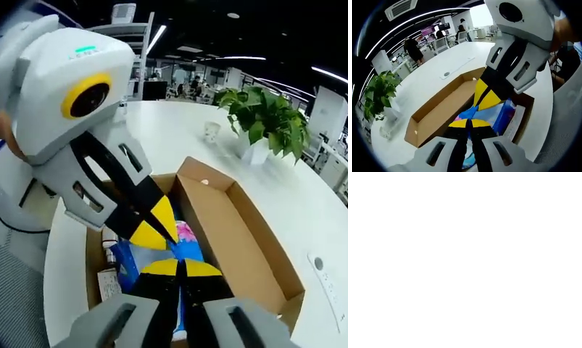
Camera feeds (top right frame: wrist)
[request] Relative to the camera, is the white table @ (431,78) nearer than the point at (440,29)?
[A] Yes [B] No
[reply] A
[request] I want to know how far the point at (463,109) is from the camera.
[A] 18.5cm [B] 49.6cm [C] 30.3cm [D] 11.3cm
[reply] A
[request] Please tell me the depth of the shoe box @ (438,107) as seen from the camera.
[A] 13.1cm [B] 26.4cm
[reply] B
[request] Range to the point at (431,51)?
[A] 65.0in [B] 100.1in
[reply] B
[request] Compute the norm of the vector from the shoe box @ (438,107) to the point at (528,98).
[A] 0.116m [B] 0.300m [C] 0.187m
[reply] B
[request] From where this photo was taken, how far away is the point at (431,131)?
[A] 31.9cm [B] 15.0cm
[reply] B
